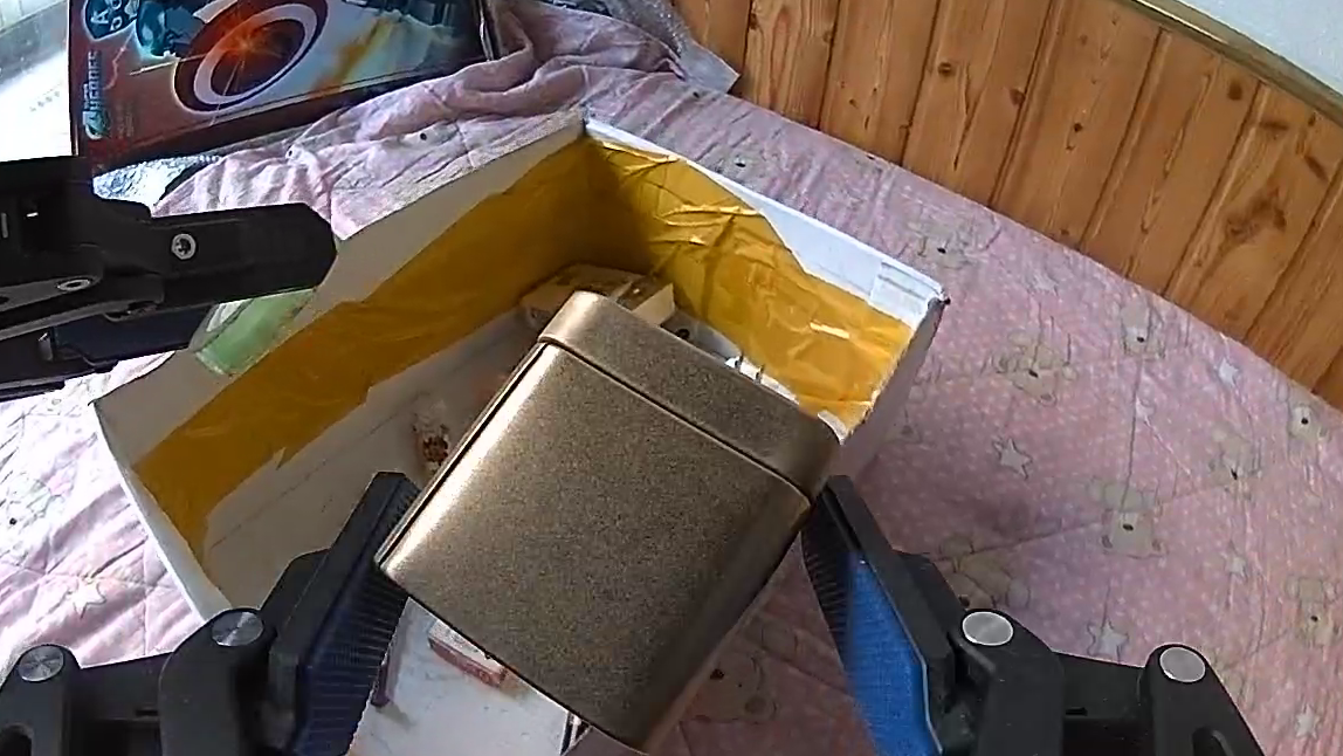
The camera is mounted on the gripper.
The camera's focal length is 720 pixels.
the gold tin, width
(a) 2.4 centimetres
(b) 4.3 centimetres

(b)

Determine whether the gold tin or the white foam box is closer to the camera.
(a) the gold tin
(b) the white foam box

(a)

